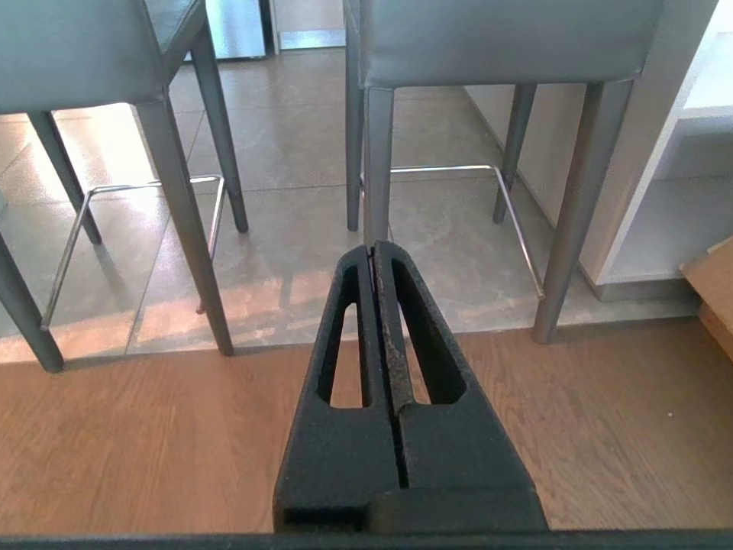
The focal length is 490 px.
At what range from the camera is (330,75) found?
2.053m

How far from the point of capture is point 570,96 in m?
1.082

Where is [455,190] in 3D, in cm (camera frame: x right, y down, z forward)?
(25.0, -23.8, 141.5)

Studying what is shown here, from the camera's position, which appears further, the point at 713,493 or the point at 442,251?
the point at 442,251

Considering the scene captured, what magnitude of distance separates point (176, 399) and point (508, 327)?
26.35 inches

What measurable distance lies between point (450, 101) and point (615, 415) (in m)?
1.340

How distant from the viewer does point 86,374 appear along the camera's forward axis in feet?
3.050

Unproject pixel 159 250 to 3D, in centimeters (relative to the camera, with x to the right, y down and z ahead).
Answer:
(-51.9, -6.0, 120.8)

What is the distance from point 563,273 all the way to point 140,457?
0.794 meters

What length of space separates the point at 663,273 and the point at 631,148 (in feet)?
0.927

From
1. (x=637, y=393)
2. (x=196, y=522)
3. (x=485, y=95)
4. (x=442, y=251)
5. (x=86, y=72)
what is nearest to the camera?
(x=86, y=72)

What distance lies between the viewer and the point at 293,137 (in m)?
1.656

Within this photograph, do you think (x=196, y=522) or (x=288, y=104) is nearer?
(x=196, y=522)

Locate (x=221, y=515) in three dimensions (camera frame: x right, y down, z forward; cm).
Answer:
(-22.5, 37.1, 74.5)

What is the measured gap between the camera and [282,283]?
1127mm

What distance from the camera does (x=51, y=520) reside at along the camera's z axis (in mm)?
730

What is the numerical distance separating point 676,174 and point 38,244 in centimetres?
160.1

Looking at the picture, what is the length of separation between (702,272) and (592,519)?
1.610 feet

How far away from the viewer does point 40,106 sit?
61.4 centimetres

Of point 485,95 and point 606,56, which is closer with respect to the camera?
point 606,56

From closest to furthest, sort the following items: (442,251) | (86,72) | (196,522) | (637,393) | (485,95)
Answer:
(86,72), (196,522), (637,393), (442,251), (485,95)

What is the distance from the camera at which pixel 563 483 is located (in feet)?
2.599

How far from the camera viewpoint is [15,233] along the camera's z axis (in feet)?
4.148
